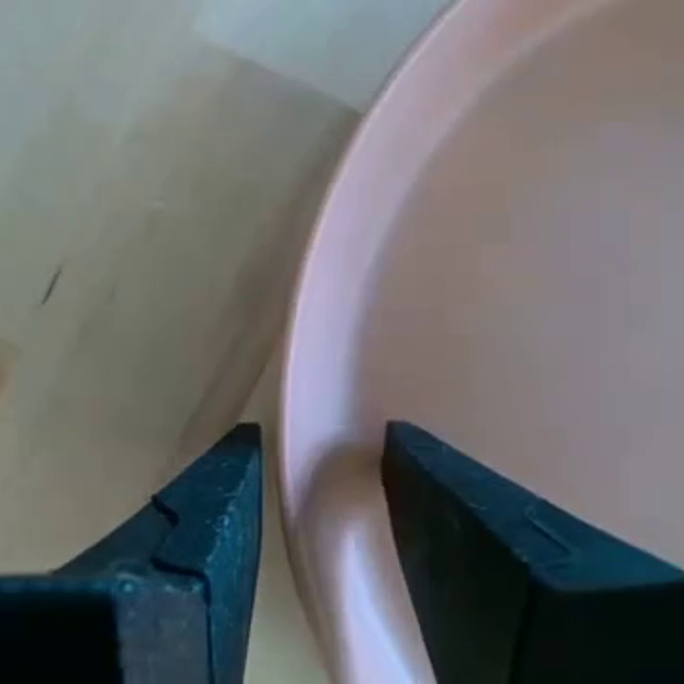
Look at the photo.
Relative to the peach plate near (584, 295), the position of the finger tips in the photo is lower.
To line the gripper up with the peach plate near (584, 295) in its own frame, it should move 1.7 inches to the right and 1.0 inches up.
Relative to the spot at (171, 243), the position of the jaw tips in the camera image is lower.
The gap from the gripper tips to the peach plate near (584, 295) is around 2.0 inches.
